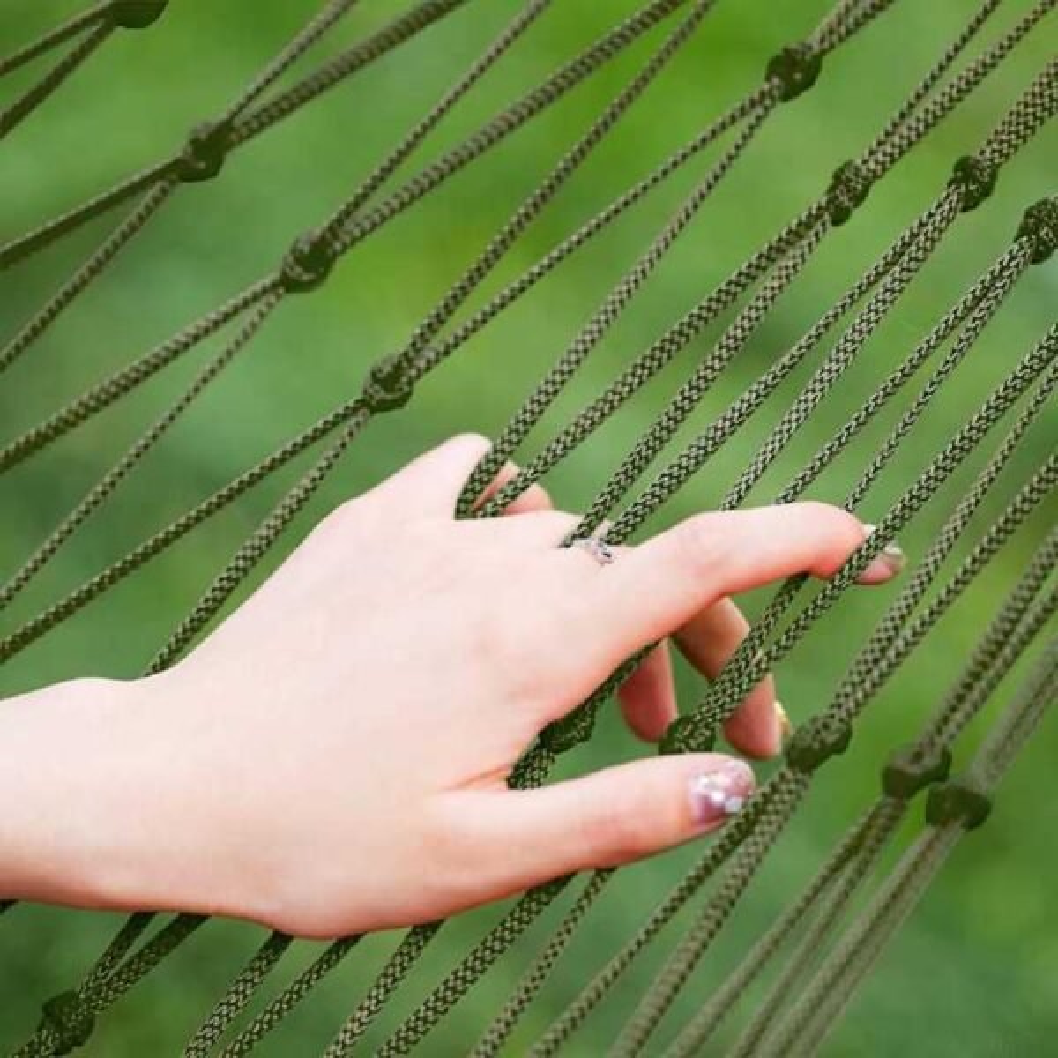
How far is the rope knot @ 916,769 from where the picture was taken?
85.5 centimetres.
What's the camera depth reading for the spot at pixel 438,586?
86.5 centimetres.
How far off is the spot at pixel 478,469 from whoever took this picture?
92.0 centimetres.
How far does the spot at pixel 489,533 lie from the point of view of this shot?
88.1 centimetres.
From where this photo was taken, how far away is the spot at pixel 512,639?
83.1 centimetres.
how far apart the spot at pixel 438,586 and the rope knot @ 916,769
13.2 centimetres.
